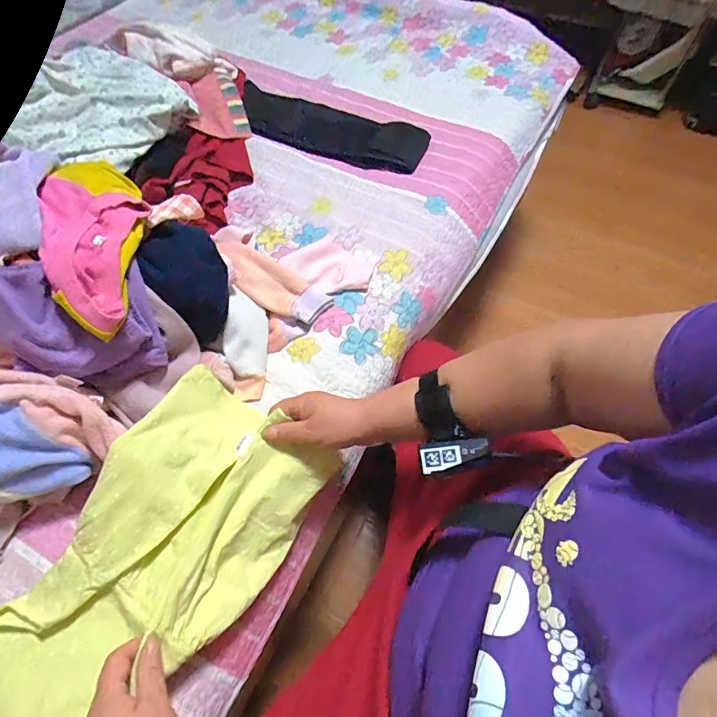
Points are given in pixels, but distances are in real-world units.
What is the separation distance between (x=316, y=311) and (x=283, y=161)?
1.179ft

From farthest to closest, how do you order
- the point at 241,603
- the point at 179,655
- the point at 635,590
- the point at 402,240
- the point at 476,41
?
the point at 476,41
the point at 402,240
the point at 241,603
the point at 179,655
the point at 635,590

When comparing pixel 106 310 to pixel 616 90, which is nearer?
pixel 106 310

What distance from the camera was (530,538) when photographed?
284mm

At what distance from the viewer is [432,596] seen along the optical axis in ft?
1.235

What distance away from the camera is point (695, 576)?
0.655ft

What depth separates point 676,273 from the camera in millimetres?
1359

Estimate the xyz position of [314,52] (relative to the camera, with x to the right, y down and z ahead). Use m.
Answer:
(-0.106, -0.731, 1.050)

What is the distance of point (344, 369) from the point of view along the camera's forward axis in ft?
2.039

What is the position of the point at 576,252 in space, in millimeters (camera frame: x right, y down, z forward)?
(713, -349, 1441)

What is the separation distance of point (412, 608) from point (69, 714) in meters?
0.328

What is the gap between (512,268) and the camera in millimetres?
1373

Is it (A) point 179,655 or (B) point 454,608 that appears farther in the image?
(A) point 179,655

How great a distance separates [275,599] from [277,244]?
0.518 meters

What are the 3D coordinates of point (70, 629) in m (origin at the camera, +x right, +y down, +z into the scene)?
(-0.284, 0.268, 0.434)

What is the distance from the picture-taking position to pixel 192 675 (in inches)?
17.61

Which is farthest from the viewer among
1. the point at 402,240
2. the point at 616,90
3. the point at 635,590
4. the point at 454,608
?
the point at 616,90

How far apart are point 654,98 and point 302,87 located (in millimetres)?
1143

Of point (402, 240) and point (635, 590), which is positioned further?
point (402, 240)

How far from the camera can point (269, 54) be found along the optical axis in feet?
3.718

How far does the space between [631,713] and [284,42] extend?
132.2 cm

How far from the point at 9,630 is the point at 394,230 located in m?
0.704

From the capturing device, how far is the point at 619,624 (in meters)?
0.208
